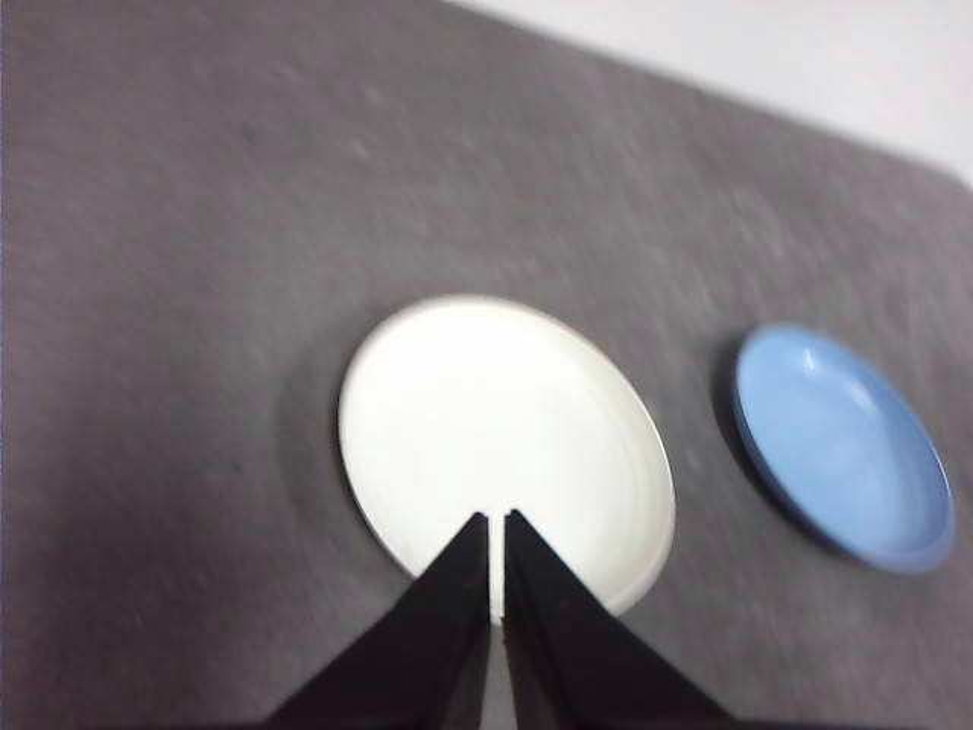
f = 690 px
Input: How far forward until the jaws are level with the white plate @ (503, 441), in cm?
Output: Roughly 26.3 centimetres ahead of the tips.
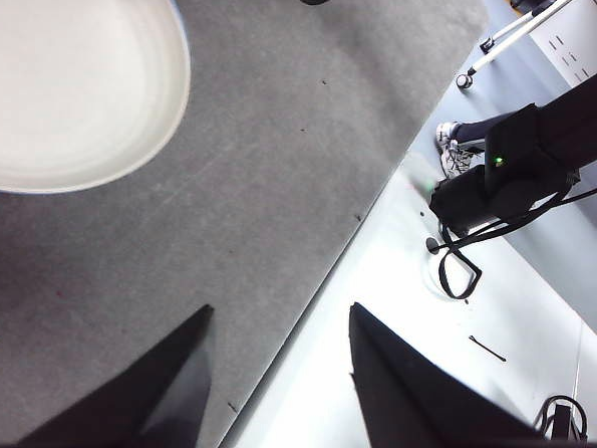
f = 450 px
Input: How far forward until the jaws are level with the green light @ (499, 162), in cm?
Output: Roughly 35.8 centimetres ahead of the tips.
